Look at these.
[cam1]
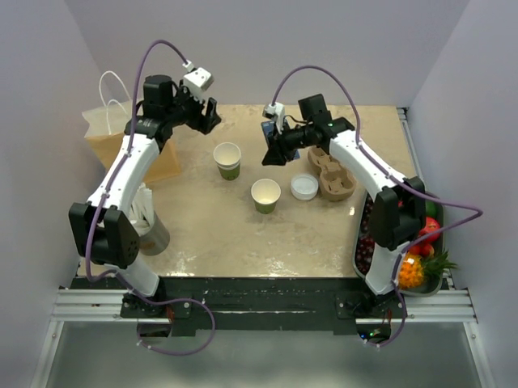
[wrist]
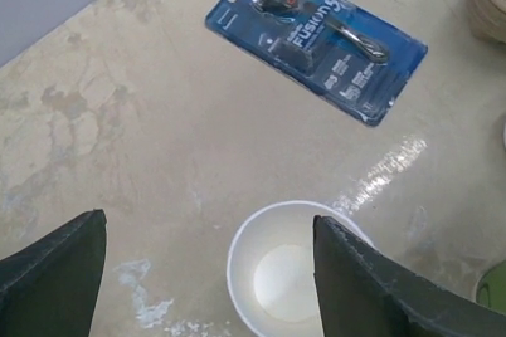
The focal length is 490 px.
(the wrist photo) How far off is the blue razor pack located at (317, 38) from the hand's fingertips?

336 mm.

